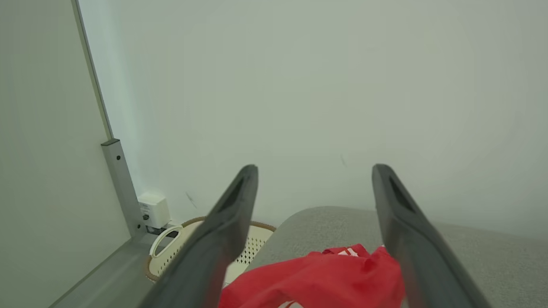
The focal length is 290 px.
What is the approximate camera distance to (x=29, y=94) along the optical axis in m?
0.571

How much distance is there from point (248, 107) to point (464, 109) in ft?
1.346

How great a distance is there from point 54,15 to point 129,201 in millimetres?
461

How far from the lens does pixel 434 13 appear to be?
0.419 m

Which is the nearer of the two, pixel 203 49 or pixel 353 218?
pixel 353 218

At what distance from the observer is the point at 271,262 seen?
373 millimetres

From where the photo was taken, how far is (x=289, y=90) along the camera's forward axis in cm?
56.8

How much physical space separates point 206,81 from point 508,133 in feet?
1.929

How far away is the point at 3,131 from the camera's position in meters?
0.542

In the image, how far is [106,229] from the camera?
2.544 ft

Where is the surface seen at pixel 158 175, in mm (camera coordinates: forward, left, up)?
(804, 304, -57)

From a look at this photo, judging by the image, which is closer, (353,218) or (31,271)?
(353,218)

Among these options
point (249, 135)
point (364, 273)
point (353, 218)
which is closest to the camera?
point (364, 273)

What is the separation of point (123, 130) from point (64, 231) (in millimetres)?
271

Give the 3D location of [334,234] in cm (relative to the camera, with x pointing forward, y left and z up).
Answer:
(39.6, -8.3, -11.2)

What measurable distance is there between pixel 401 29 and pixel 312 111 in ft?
0.702

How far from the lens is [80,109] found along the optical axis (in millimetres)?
671

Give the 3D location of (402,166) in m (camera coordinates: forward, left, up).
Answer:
(0.519, -0.240, -0.024)

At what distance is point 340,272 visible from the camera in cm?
20.1

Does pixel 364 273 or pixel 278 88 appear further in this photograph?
pixel 278 88

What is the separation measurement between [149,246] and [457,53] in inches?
34.47

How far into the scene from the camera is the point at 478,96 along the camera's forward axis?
0.427 m

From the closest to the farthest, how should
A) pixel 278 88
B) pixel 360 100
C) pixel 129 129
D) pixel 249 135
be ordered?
pixel 360 100, pixel 278 88, pixel 249 135, pixel 129 129
